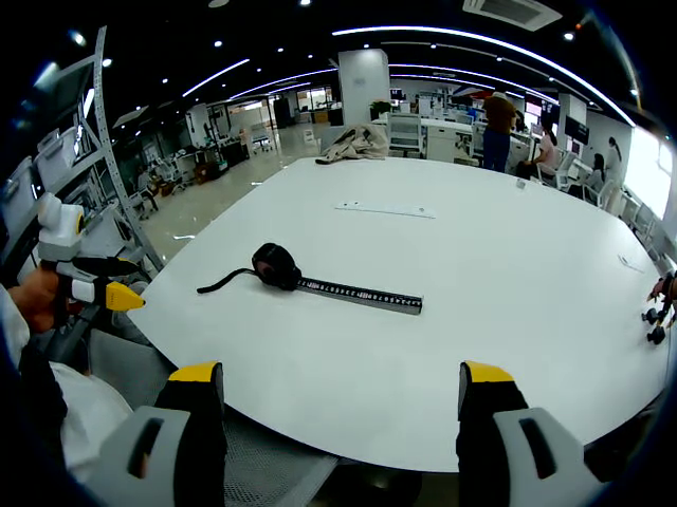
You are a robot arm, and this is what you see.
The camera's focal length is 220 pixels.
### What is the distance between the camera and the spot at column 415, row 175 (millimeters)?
Maybe 844 mm.

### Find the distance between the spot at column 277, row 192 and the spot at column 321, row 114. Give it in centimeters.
It comes to 594.2 cm.

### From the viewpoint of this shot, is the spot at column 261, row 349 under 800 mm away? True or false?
True.

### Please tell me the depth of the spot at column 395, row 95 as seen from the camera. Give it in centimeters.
The camera is 474.8 cm from the spot at column 395, row 95.

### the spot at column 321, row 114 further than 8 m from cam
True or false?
False.

